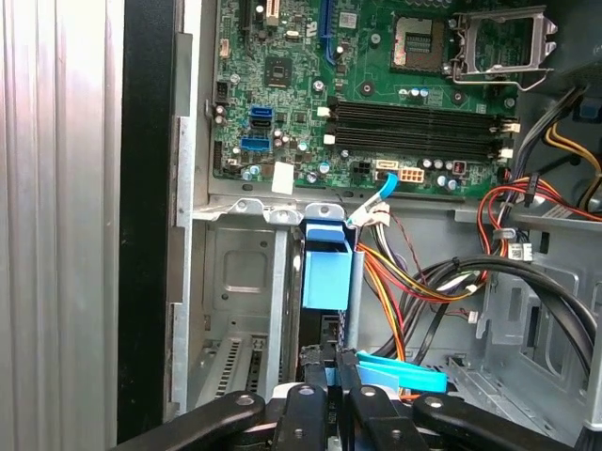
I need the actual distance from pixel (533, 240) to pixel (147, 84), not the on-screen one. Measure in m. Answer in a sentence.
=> Measured in 3D, the distance from pixel (533, 240) to pixel (147, 84) is 0.285 m.
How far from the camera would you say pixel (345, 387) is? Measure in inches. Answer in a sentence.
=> Measured from the camera, pixel (345, 387) is 4.7 in away.
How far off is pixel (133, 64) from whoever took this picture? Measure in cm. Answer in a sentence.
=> Seen from the camera, pixel (133, 64) lies at a depth of 14.1 cm.
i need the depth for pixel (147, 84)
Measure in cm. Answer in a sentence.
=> Pixel (147, 84) is at a depth of 14.2 cm.
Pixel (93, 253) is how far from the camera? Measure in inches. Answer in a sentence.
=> Pixel (93, 253) sits 12.8 in from the camera.
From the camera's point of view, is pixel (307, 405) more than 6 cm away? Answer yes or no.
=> Yes
